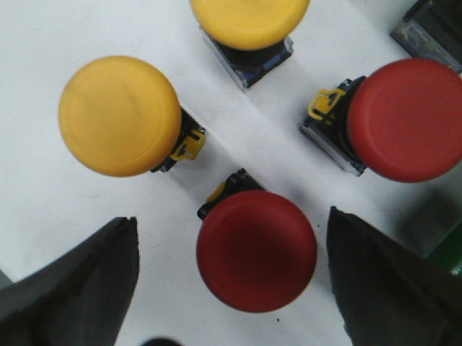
Give me the width of the red button seen at (258, 251), please. -> 0.038 metres or so.
For my lab report, what is the width of the yellow button seen at (120, 116)? -> I'd say 0.037 metres.
how far between the red button seen at (258, 251) and the yellow button seen at (120, 116) -> I get 0.060 metres.
